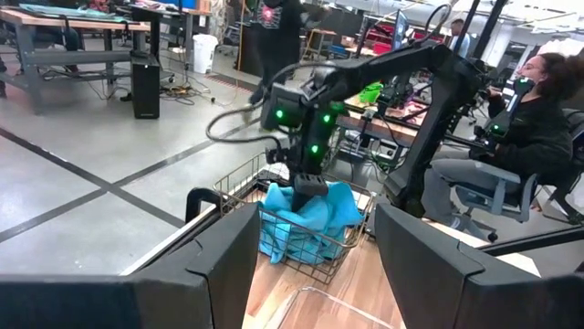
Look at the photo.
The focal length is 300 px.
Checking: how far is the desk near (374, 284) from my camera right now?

approximately 580 millimetres

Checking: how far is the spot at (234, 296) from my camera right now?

approximately 75 millimetres

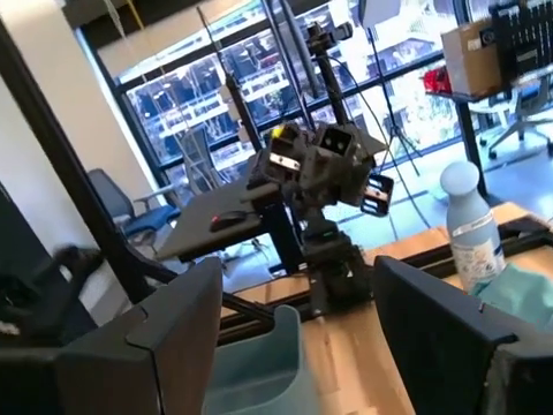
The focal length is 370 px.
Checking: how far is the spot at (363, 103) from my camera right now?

approximately 3536 millimetres

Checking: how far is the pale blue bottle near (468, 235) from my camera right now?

approximately 488 millimetres

